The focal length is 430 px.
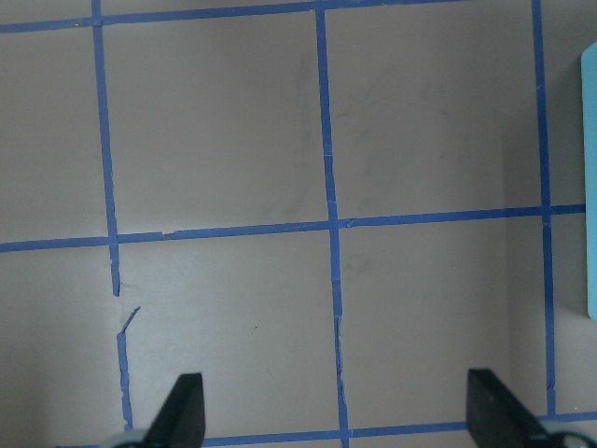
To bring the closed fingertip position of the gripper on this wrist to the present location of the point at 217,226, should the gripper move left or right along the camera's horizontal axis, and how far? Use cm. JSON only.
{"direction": "left", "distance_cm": 10.4}

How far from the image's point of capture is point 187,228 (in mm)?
484

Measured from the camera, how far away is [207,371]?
49.3cm

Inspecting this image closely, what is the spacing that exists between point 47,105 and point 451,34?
451 millimetres

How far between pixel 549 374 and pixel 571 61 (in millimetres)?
351

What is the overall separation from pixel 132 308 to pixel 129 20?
0.318 metres

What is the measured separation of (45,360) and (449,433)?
0.469m

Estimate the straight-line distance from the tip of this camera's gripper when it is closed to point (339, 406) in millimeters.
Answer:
368

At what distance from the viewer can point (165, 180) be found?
482 millimetres

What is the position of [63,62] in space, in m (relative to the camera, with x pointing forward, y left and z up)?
(0.475, 0.260, 0.178)

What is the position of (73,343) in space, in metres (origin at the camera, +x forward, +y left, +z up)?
(0.492, 0.258, -0.135)

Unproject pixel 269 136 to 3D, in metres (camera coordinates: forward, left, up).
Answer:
(0.479, 0.035, 0.096)

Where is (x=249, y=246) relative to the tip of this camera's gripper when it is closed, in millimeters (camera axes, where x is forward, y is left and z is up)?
(325, 69, 32)

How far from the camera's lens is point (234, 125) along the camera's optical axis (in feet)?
1.569

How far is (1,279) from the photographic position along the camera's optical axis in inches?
19.23

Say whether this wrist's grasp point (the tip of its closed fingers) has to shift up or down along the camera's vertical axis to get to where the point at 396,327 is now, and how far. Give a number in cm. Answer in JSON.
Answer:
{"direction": "down", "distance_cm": 5.9}

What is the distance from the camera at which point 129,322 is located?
0.489 meters

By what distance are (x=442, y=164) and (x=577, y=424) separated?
337 millimetres

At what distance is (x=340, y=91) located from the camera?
476 millimetres

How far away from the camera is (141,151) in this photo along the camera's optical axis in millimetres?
480

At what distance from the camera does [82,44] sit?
0.474 metres

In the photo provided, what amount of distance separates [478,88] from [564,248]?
0.669 ft
